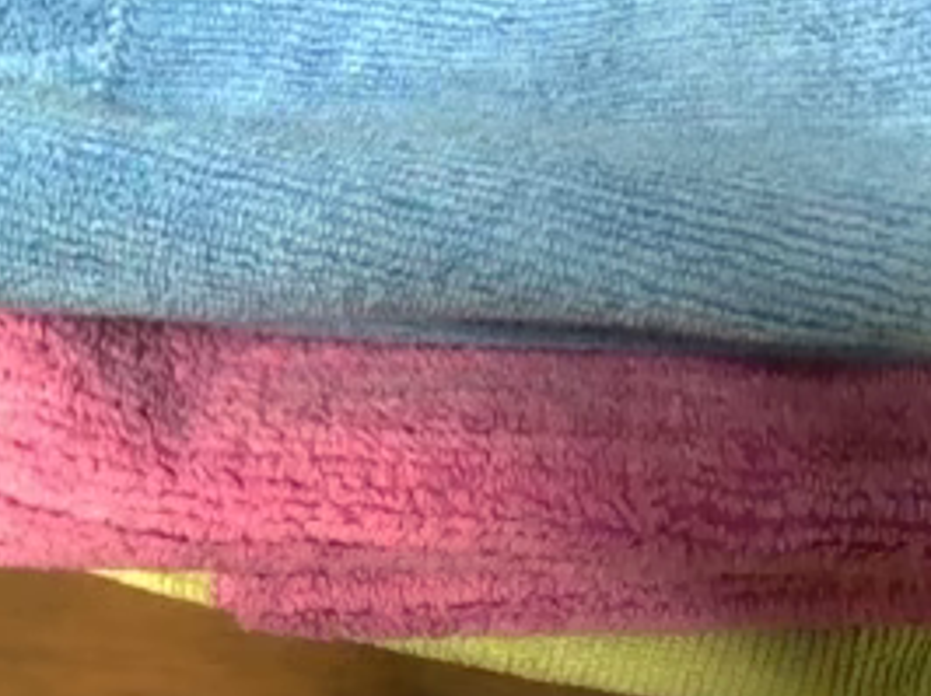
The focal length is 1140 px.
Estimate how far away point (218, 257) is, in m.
0.124
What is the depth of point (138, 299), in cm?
12.7
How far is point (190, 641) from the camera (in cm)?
19.3
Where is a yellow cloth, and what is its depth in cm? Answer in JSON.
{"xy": [782, 676], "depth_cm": 16.5}
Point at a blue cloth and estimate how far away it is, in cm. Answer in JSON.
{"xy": [533, 68], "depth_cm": 14.5}
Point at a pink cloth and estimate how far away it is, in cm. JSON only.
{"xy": [533, 491], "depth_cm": 14.2}
